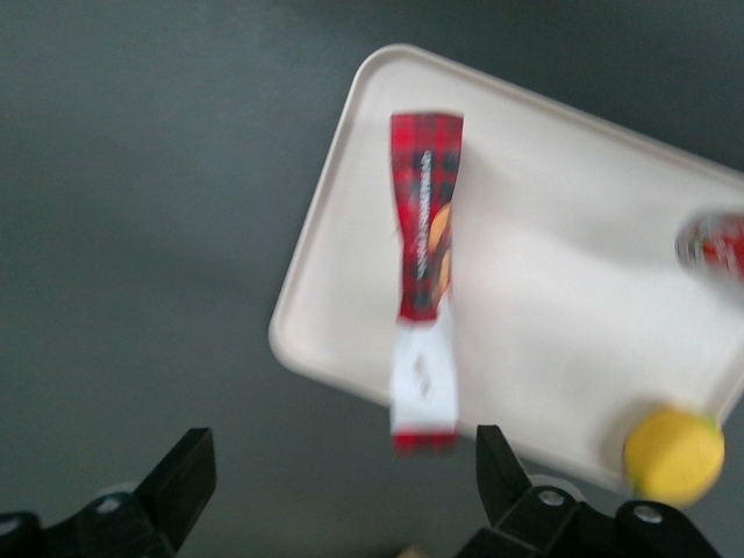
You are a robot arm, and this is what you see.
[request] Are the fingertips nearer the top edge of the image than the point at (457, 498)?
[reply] yes
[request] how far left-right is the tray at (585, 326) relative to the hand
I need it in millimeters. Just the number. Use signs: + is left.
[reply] -190
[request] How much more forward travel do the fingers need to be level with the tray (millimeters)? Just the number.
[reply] 212
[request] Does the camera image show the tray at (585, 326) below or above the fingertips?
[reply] above
